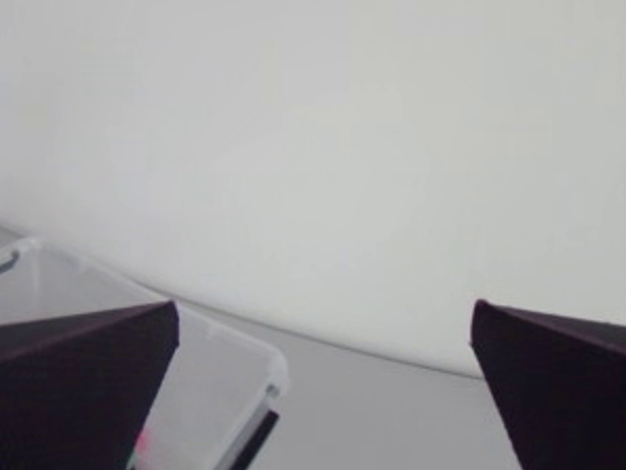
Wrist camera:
**How far is the point at (x=325, y=237) from where the picture was taken?**
Approx. 0.624m.

**depth of the point at (x=108, y=81) relative to the point at (x=422, y=13), how much more**
Approx. 0.095m.

**From the camera's viewpoint, is the point at (x=102, y=346) closer in than the point at (x=363, y=414)? Reply YES or NO.**
YES.

**Give the depth of the point at (x=361, y=266) relative to the camera.**
Approx. 0.631m.

